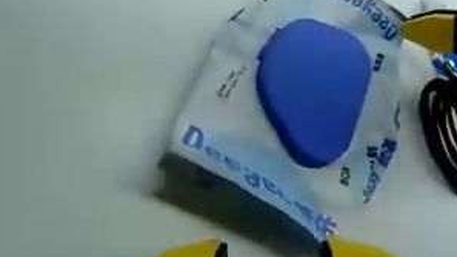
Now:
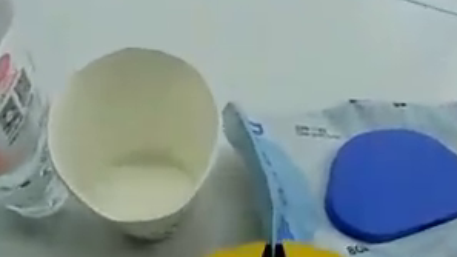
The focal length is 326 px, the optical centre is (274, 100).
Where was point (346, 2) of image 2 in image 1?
out of view
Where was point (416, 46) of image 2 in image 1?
out of view
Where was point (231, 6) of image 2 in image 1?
out of view
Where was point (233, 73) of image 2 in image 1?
out of view
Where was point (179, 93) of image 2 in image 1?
out of view
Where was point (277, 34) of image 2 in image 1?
out of view
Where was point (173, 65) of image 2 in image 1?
out of view
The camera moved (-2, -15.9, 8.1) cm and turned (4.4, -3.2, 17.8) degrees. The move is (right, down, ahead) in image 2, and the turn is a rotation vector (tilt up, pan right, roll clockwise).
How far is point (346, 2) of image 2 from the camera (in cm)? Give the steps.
In image 1: out of view, so can't triangulate
Depth by eye ~ 34.7 cm
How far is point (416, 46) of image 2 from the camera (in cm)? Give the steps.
In image 1: out of view, so can't triangulate
Depth by eye ~ 32.6 cm
